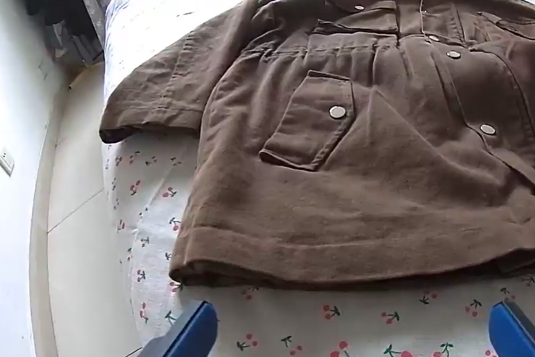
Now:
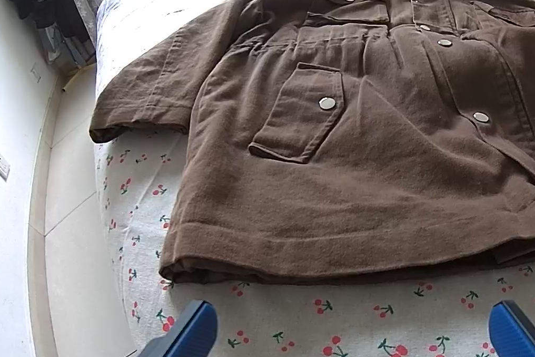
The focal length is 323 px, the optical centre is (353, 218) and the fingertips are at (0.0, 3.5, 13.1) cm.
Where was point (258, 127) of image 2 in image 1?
[269, 133]
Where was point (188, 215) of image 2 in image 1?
[201, 219]
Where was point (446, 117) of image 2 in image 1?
[454, 129]
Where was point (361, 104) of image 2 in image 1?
[371, 114]
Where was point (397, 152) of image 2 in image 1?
[406, 162]
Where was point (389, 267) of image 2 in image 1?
[397, 274]
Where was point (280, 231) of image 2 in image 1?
[292, 238]
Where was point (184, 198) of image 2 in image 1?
[196, 201]
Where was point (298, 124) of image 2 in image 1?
[309, 131]
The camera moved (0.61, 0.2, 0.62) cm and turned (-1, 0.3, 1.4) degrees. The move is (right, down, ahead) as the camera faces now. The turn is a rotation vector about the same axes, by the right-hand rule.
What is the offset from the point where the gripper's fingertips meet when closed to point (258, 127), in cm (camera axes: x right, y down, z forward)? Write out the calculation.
Same point in image 1: (269, 133)
Lens distortion: small
Corrected for the turn = (269, 133) rotated by (1, -0.3, -1.4) degrees = (265, 129)
Disparity in x = 265 - 258 = 7 px, too small to triangulate
Estimated depth ≈ 29.7 cm
Right of the camera ≈ -9.3 cm
Down from the camera ≈ -8.9 cm
Offset = (right, down, depth) - fingertips = (-9.3, -8.9, 29.7) - (0.0, 3.5, 13.1) = (-9.3, -12.4, 16.6) cm
Between the fingers? no
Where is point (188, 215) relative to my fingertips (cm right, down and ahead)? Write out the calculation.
Same point in image 1: (201, 219)
Lens distortion: too large to triangulate
Estimated depth ≈ 22.2 cm
Right of the camera ≈ -12.4 cm
Down from the camera ≈ -0.2 cm
Offset = (right, down, depth) - fingertips = (-12.4, -0.2, 22.2) - (0.0, 3.5, 13.1) = (-12.4, -3.7, 9.1) cm
Between the fingers? no
